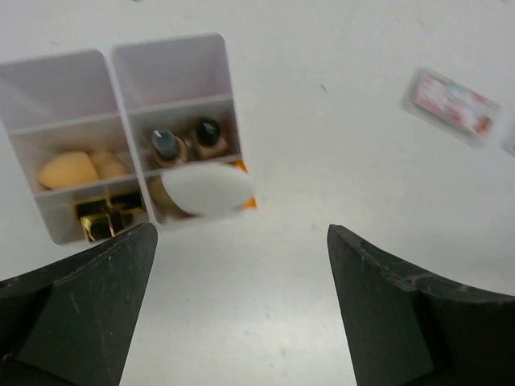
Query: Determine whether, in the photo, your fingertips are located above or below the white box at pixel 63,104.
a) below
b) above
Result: a) below
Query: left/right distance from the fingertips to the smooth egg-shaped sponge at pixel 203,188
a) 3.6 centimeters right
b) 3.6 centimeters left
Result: b) 3.6 centimeters left
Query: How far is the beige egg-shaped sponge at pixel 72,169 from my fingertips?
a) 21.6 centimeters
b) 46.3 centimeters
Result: a) 21.6 centimeters
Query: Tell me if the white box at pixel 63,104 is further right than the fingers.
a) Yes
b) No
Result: b) No
